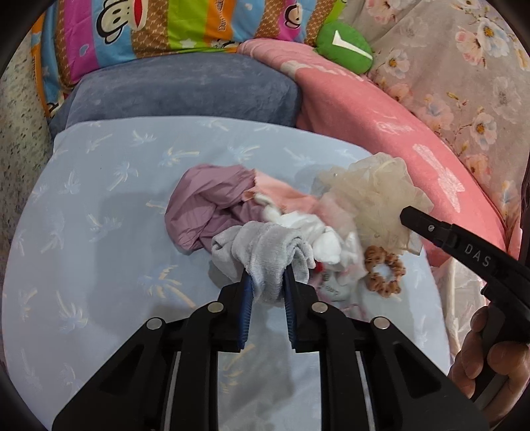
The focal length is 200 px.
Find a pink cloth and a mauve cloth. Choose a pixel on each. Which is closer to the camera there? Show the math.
Pink cloth: pixel (343, 105), depth: about 47.4 cm
Mauve cloth: pixel (207, 204), depth: about 17.2 cm
Depths: 17.2 < 47.4
Answer: mauve cloth
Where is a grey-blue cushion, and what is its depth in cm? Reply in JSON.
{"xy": [216, 84], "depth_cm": 43.7}
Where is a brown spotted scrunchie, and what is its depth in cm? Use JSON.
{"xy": [376, 255], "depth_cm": 22.7}
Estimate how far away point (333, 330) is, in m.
0.062
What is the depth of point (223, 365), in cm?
13.5
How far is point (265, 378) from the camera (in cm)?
13.6
